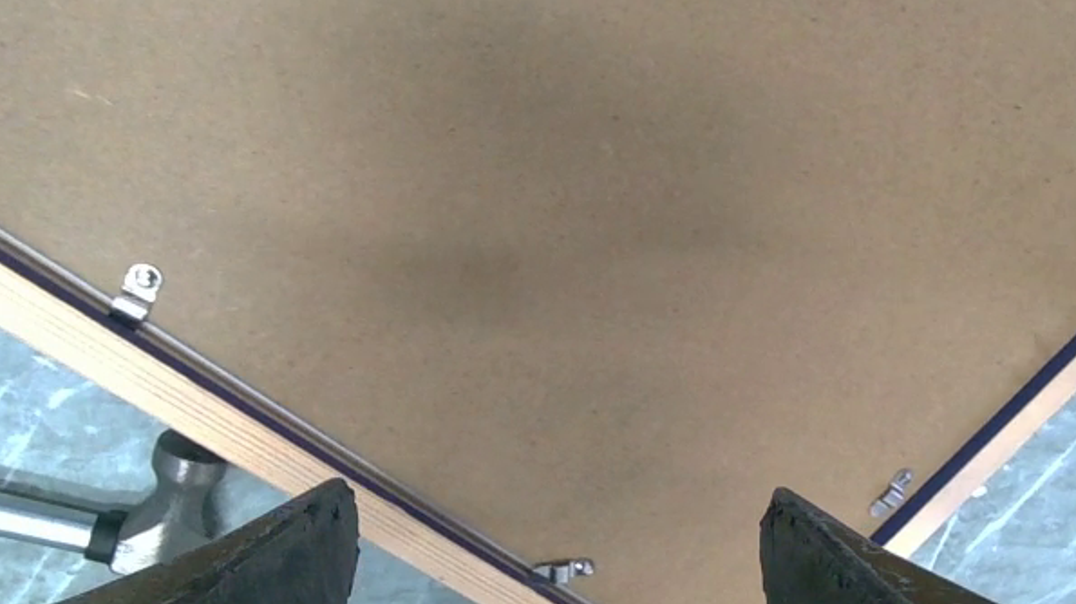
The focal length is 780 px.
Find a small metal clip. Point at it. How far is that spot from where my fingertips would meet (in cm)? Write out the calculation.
Where the fingertips would meet: at (558, 498), depth ≈ 14.9 cm
Small metal clip: at (132, 302), depth ≈ 21.6 cm
Forward = object depth - fingertip depth = 21.6 - 14.9 = 6.7 cm
Right of the fingertips ≈ -12.2 cm
Down from the fingertips ≈ -4.6 cm
Total distance = sqrt(forward^2 + right^2 + down^2) = sqrt(6.7^2 + (-12.2)^2 + (-4.6)^2) = 14.7 cm
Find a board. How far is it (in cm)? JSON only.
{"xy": [628, 246], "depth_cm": 24.6}
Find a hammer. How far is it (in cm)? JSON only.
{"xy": [127, 537], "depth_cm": 22.7}
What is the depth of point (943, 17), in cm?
24.1
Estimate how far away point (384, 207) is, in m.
0.22
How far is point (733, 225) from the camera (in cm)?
25.0
